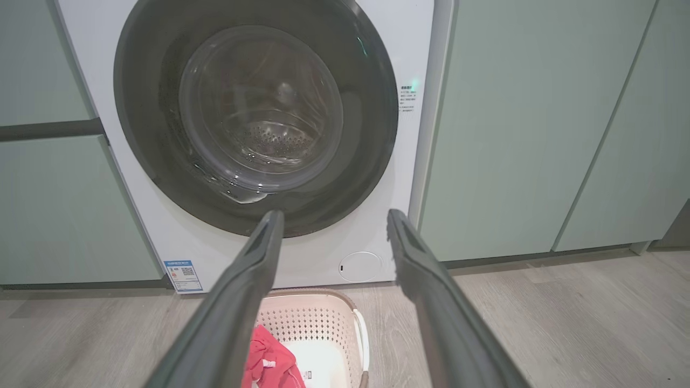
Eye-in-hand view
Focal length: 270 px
Looking through the camera, the door at (372, 108) is about 46.3 cm away.
Looking through the camera, the spot at pixel (489, 243) is about 70.7 cm away.
Looking through the camera, the spot at pixel (356, 352) is about 46.7 cm away.
Looking through the camera, the spot at pixel (383, 172) is about 50.9 cm away.
